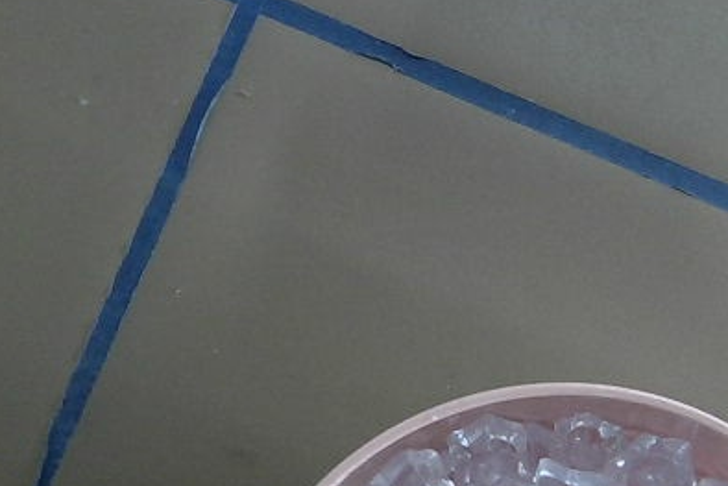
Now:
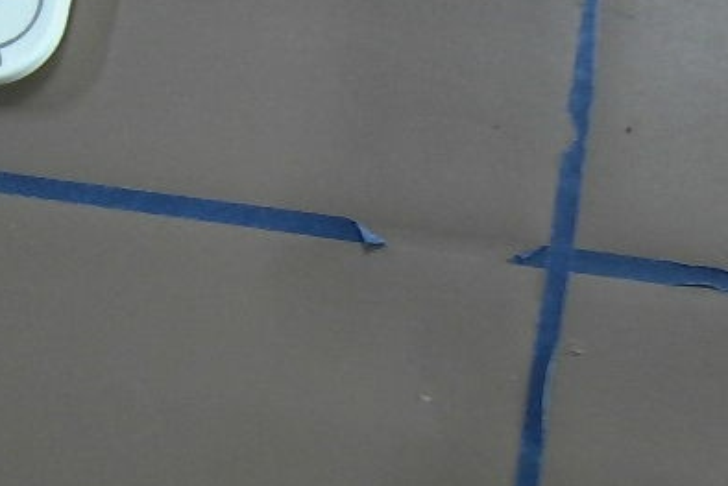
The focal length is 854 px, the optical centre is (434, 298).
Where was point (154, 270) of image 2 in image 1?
out of view
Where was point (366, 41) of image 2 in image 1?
out of view
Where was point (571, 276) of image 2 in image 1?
[260, 18]
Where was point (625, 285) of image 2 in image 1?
[307, 40]
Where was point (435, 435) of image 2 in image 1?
[83, 138]
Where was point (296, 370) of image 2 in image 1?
out of view
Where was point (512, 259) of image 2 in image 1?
out of view
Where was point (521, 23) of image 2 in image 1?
out of view
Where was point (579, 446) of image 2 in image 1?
[220, 182]
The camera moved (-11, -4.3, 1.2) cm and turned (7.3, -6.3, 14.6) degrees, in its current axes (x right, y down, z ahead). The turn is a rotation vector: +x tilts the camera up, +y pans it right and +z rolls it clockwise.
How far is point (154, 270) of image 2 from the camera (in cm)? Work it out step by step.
Match in image 1: out of view, so can't triangulate
Estimated depth ≈ 37.4 cm
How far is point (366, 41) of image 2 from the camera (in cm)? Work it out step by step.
Match in image 1: out of view, so can't triangulate
Estimated depth ≈ 37.6 cm
